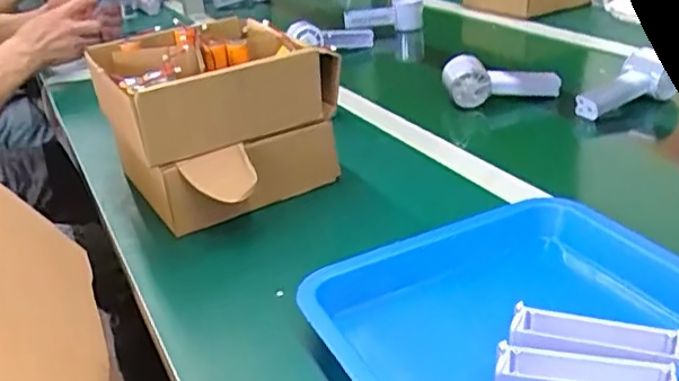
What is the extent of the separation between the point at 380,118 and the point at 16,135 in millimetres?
1253

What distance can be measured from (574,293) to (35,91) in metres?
1.419

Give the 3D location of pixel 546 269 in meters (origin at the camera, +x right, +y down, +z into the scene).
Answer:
(0.179, 0.069, 0.570)

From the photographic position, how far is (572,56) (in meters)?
1.364

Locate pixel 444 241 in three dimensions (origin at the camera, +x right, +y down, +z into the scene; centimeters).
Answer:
(8.8, 4.3, 54.9)

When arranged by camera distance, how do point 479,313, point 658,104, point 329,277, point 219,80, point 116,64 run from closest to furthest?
point 329,277 → point 479,313 → point 219,80 → point 116,64 → point 658,104

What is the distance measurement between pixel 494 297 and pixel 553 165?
52.9 cm

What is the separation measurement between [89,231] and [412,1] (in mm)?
786

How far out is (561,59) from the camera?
1.368 meters

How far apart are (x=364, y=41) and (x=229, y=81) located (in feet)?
2.333

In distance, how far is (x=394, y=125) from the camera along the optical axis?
102.3 cm

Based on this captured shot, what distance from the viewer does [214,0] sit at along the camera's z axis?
5.999 ft

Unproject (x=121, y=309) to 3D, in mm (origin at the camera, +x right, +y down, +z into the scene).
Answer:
(-373, 203, 1121)

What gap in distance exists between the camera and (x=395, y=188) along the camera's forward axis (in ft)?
3.602

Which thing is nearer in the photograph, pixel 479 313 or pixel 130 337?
pixel 479 313

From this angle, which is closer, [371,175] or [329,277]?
[329,277]

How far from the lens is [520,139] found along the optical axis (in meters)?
0.984

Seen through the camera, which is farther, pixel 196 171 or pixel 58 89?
pixel 58 89

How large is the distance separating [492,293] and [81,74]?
0.938 meters

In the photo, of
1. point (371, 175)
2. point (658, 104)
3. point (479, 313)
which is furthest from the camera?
point (371, 175)

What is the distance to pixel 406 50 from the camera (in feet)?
4.680

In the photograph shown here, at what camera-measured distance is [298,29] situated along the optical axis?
1224 millimetres

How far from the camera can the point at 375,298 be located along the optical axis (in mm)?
527
